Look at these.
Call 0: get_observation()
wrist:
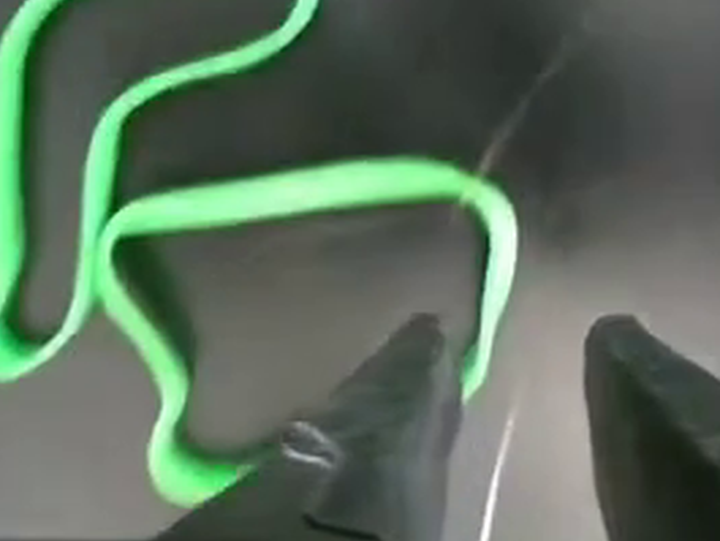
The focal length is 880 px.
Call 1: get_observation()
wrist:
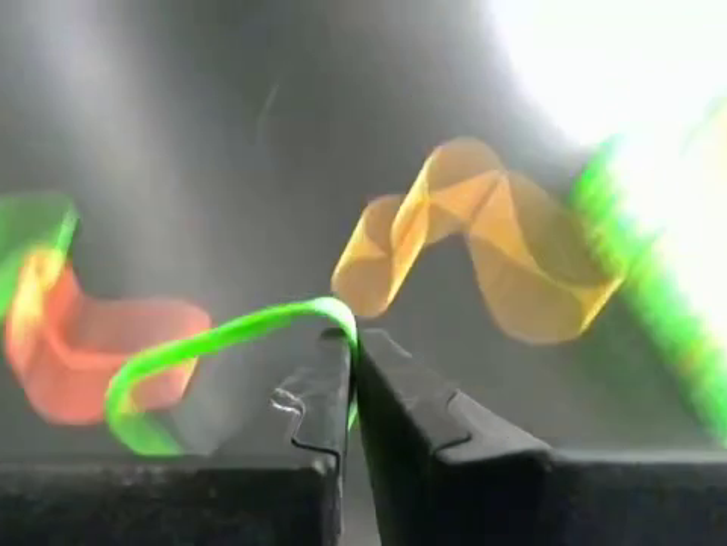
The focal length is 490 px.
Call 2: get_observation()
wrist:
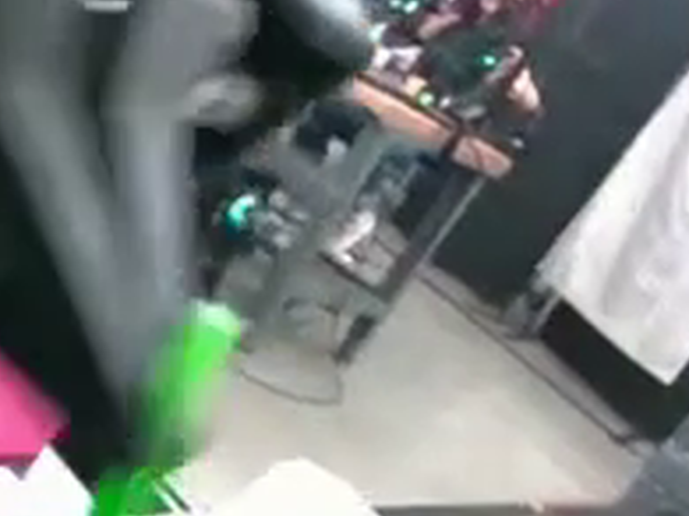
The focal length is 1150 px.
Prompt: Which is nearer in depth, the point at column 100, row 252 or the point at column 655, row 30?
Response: point at column 100, row 252

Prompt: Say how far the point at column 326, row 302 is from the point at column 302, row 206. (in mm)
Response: 348

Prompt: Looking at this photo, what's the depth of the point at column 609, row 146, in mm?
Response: 4883

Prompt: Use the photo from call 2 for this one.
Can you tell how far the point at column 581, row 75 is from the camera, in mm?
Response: 4949

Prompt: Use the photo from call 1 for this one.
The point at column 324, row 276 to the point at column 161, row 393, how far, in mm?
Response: 77

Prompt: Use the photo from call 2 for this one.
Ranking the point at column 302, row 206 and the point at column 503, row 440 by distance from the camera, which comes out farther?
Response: point at column 503, row 440

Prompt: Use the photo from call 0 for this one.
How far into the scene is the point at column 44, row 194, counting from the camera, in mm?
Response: 132

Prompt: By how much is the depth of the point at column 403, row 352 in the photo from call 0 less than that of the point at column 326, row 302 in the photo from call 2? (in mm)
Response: 3636

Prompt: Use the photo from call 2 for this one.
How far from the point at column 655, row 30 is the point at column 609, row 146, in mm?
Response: 462

